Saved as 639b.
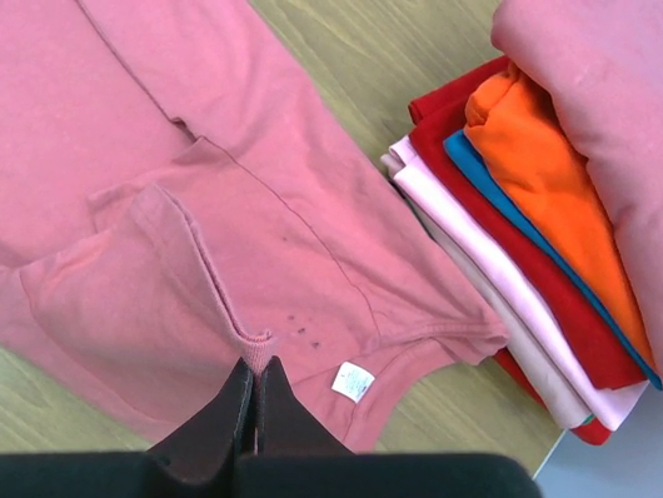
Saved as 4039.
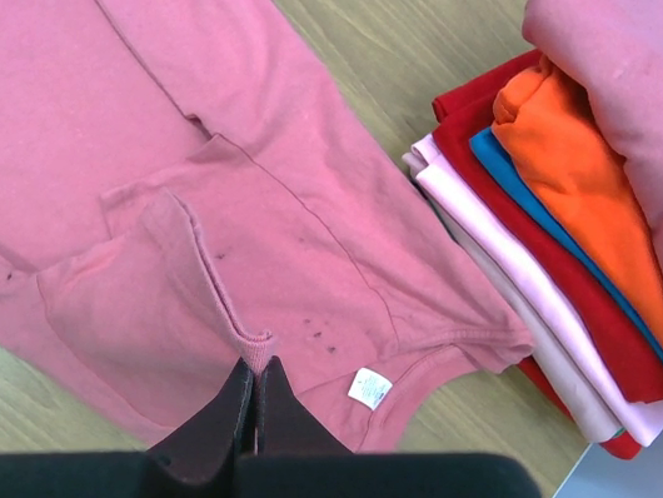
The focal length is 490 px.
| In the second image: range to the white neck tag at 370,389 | 37.4 cm |
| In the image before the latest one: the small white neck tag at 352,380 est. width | 2.8 cm |
